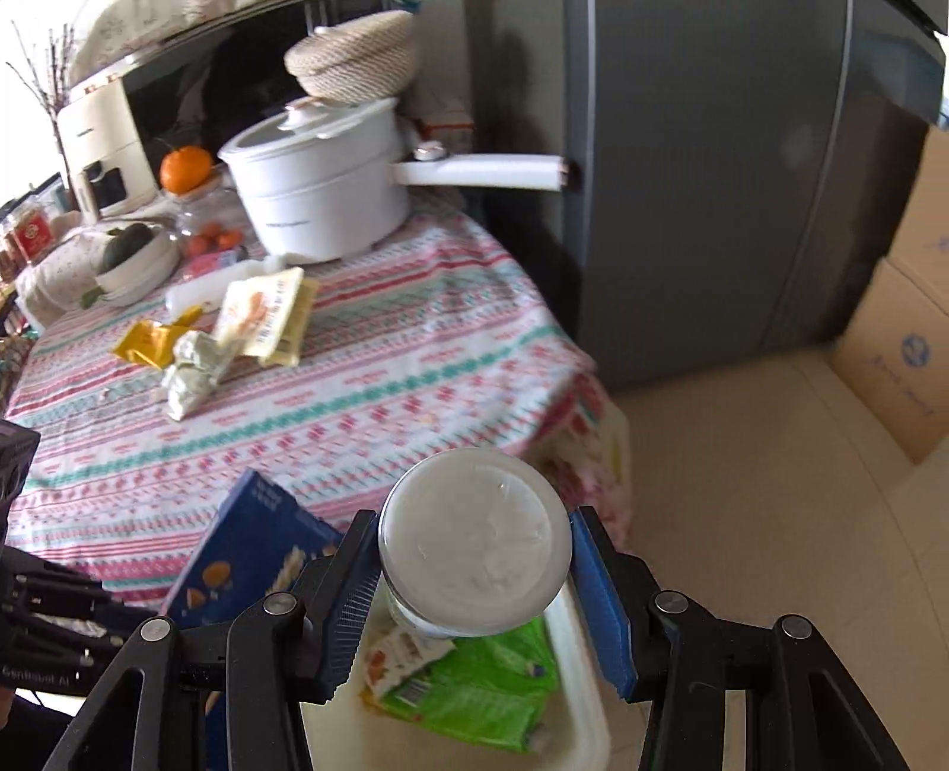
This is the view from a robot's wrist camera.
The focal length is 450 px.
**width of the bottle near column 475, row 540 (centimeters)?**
3.9 cm

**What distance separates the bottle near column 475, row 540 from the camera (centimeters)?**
The camera is 8.4 cm from the bottle near column 475, row 540.

